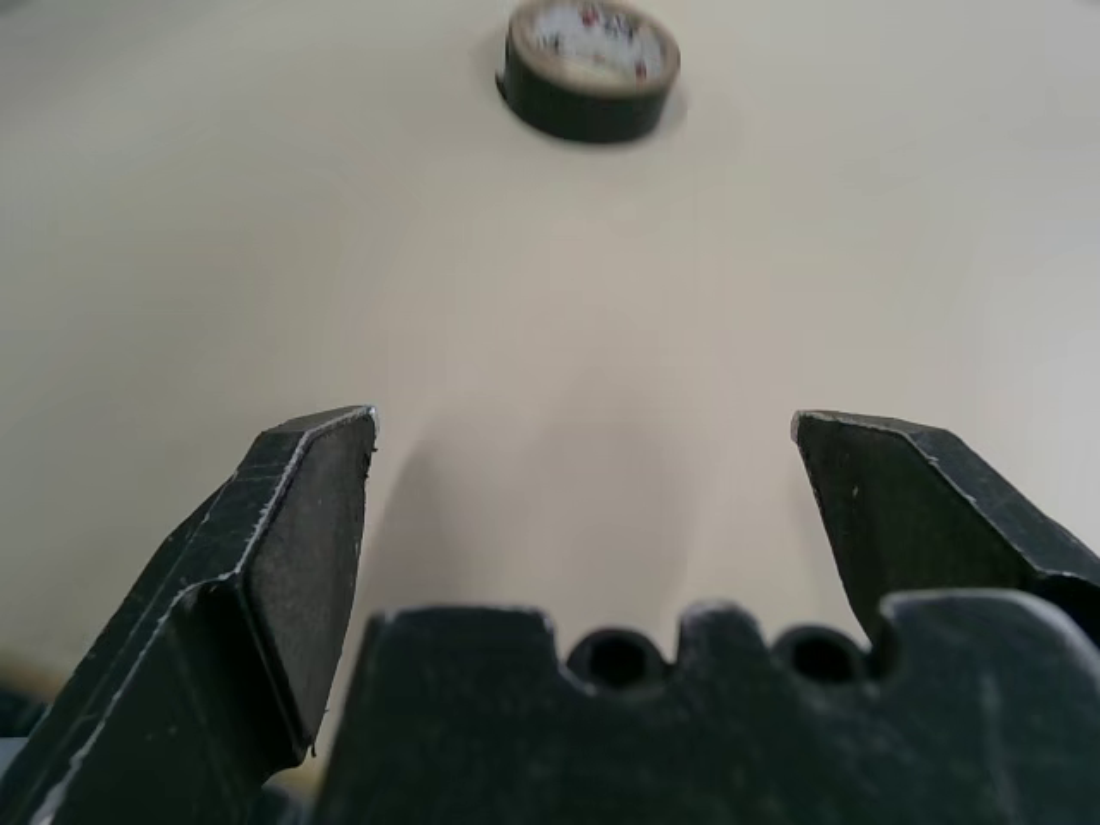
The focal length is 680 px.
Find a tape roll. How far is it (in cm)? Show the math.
Position in the image: (590, 67)
Endpoints: (505, 54), (670, 85)
Size in pixels = √((670 - 505)² + (85 - 54)²) = 168 px
Actual size ≈ 4.9 cm
Depth = focal length × actual size / size in pixels = 680 × 4.9 / 168 = 19.8 cm
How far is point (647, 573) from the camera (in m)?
0.116
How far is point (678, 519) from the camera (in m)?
0.121
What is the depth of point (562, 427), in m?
0.131
